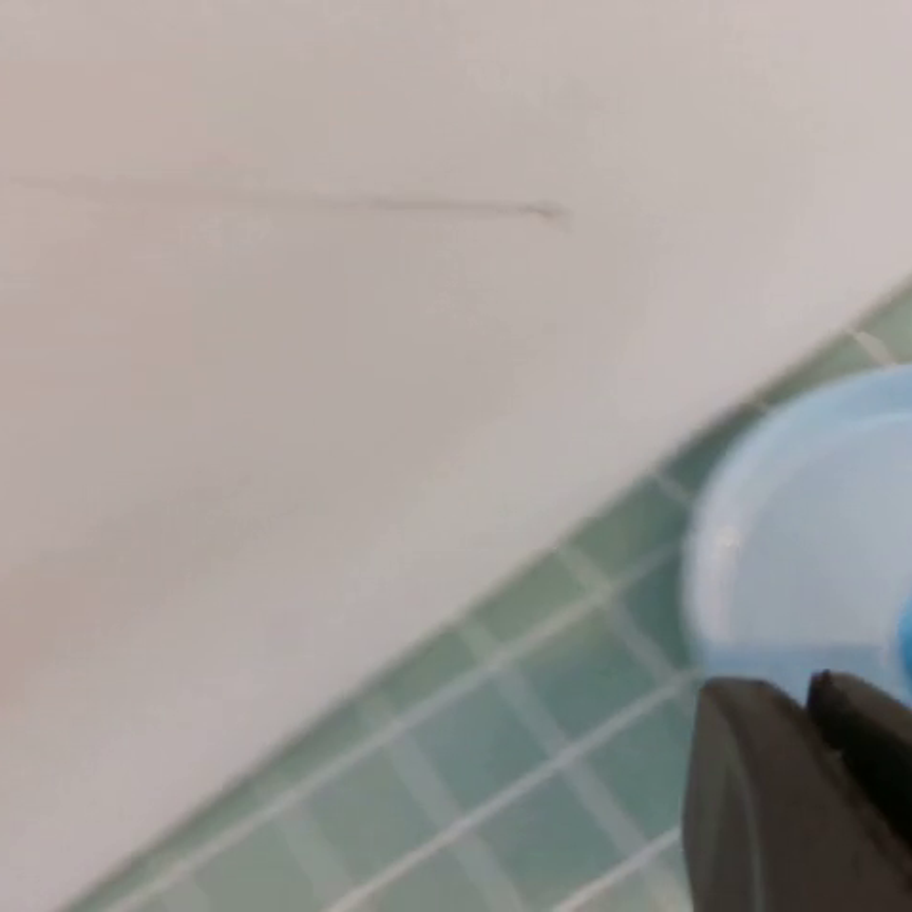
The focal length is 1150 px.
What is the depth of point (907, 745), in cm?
9.7
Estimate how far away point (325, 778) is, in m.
0.435
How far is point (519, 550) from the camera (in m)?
0.445
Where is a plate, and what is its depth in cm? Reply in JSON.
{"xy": [800, 551], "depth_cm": 43.0}
